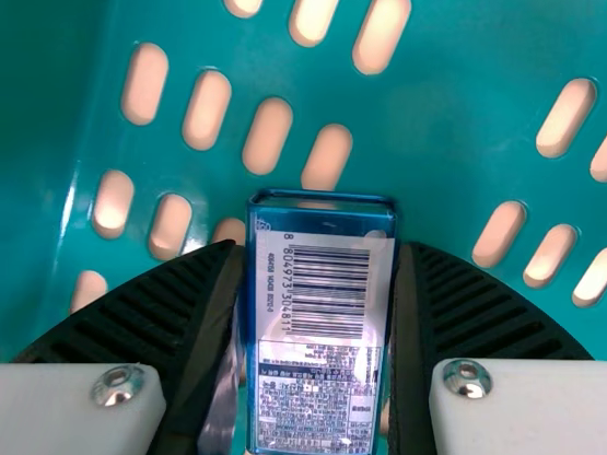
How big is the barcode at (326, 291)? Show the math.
Physical size: about 2.0 cm
Edges: (290, 289), (366, 294)
Size in the image = sqrt((366 - 290)^2 + (294 - 289)^2) = 76 px
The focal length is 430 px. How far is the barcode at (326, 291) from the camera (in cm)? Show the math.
Distance = focal length * physical size / size in the image = 430 * 2.0 / 76 = 11.3 cm
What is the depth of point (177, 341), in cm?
8.2
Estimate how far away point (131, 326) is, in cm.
8.6
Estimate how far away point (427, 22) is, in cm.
11.1
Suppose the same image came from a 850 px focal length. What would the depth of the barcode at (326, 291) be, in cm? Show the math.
Distance = focal length * physical size / size in the image = 850 * 2.0 / 76 = 22.4 cm
